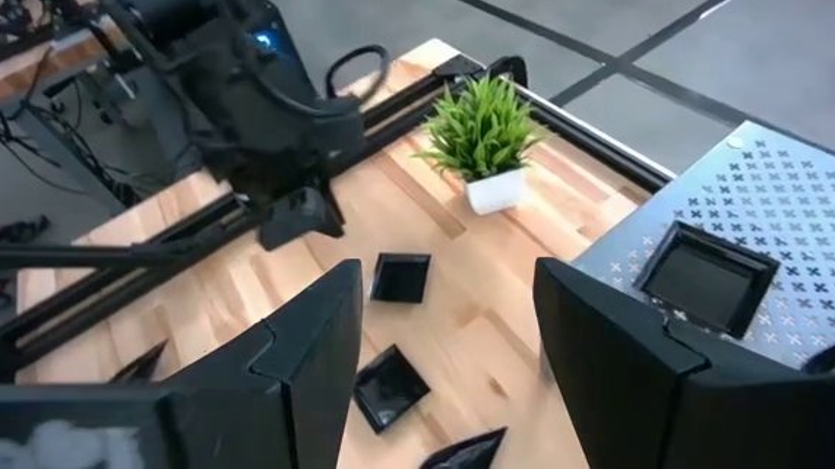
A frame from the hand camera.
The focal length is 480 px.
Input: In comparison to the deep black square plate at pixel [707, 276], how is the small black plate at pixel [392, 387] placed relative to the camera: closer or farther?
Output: farther
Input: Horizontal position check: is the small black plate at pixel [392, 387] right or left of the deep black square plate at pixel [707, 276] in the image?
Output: left
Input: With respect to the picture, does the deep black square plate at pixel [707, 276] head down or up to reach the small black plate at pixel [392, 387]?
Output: down
